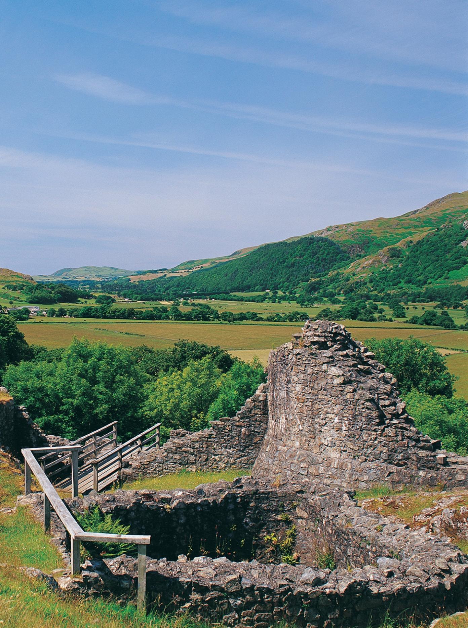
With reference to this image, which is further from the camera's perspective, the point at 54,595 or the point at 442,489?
the point at 442,489

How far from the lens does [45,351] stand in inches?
2131

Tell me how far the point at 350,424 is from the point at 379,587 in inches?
223

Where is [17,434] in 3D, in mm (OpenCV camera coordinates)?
(-8149, 4553, 16531)

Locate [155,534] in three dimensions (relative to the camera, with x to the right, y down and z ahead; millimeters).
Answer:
(-1643, 4633, 9227)

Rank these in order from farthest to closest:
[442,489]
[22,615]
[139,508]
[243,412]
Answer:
[243,412], [442,489], [139,508], [22,615]

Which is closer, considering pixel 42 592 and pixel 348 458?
pixel 42 592

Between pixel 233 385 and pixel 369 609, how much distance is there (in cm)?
2611

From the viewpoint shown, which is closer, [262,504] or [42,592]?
[42,592]

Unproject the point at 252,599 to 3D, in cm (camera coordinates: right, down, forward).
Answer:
(26, 392, 604)

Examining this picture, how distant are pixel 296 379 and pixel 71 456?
649 cm

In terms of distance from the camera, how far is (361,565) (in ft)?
26.9

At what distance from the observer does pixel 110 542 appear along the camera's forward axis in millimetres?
5852

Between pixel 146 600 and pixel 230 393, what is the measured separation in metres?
23.7

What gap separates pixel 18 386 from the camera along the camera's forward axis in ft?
88.2

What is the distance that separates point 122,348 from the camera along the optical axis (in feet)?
106

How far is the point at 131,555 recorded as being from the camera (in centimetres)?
719

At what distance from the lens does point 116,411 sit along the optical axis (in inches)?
1066

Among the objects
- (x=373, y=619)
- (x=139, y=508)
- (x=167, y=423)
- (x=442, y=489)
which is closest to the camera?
(x=373, y=619)

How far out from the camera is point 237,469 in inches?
643

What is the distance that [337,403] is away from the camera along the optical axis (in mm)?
12031

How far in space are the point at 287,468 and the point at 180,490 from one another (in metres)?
4.12

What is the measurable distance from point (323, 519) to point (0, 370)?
3684 cm
